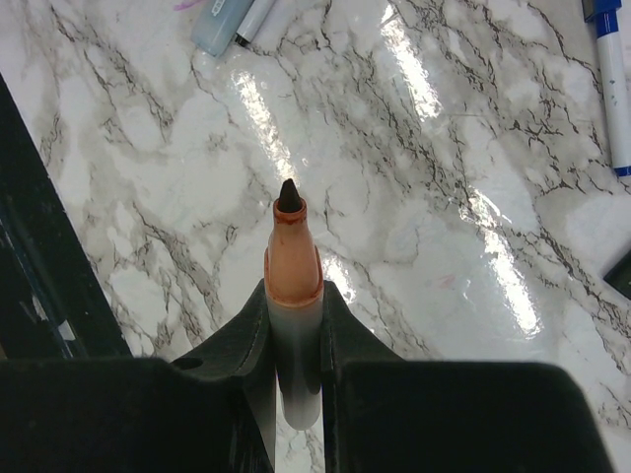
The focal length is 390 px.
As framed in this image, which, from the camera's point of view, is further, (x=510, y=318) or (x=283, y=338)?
(x=510, y=318)

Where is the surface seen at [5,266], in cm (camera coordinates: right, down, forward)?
(-26.0, 2.3, 31.8)

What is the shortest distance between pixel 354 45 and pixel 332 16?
22 mm

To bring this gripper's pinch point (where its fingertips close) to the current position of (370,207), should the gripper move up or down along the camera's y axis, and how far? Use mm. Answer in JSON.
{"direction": "up", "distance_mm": 39}

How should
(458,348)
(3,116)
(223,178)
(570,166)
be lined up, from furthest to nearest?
(3,116)
(223,178)
(458,348)
(570,166)

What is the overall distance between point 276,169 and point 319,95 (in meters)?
0.054

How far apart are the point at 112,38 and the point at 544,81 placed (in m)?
0.277

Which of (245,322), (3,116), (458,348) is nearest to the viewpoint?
(245,322)

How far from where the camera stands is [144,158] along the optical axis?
27.4cm

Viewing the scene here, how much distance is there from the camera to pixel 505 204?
0.221 meters

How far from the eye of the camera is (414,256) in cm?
23.8

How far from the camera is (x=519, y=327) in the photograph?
229 mm

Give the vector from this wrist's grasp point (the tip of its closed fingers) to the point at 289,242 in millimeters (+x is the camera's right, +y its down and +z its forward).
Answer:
(0, -19, -62)

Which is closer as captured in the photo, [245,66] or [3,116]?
[245,66]

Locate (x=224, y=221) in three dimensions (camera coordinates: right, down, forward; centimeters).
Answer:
(-6.4, -1.2, 26.6)

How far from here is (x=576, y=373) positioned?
22.5cm

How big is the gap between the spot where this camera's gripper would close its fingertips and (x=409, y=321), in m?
0.120

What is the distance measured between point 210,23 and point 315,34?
0.064 metres

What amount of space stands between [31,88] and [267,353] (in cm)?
31.8

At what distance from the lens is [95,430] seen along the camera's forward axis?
0.101 feet

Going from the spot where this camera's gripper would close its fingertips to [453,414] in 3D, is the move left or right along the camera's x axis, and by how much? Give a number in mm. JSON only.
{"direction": "right", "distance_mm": 17}

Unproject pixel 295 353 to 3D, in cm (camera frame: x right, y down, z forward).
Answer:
(-0.6, 3.2, 10.9)

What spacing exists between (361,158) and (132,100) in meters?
0.167

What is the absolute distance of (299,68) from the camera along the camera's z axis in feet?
0.780

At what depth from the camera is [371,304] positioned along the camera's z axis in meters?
0.249

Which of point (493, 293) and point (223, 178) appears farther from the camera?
point (223, 178)

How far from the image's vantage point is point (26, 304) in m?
0.319
